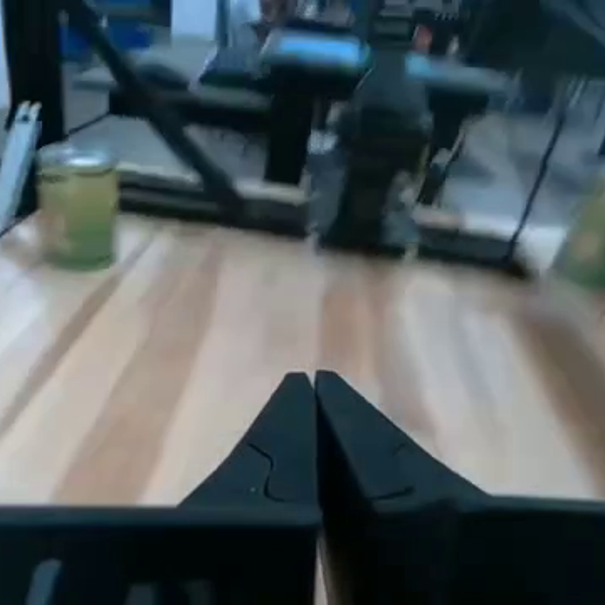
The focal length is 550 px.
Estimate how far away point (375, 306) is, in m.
0.51
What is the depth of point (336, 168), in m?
0.59
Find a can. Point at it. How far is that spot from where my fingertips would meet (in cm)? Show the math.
Where the fingertips would meet: at (302, 399), depth ≈ 10.9 cm
Can: at (78, 170), depth ≈ 45.3 cm
Ahead = object depth - fingertip depth = 45.3 - 10.9 = 34.4 cm
Right of the fingertips ≈ -15.3 cm
Down from the fingertips ≈ -13.1 cm
Straight-line distance = √(ahead² + right² + down²) = √(34.4² + (-15.3)² + (-13.1)²) = 39.9 cm
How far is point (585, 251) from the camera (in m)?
0.46
